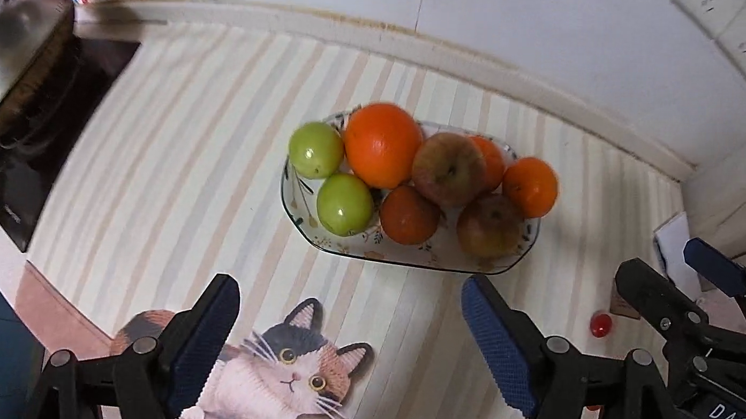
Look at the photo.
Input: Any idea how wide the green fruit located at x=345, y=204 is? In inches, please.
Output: Around 2.0 inches
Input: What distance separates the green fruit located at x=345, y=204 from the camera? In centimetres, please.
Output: Around 29.0 centimetres
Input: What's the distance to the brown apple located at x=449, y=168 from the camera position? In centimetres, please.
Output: Around 25.4 centimetres
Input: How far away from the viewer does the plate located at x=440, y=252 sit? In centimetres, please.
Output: Around 31.6 centimetres
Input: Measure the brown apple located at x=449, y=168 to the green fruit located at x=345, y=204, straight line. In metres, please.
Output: Around 0.096 metres
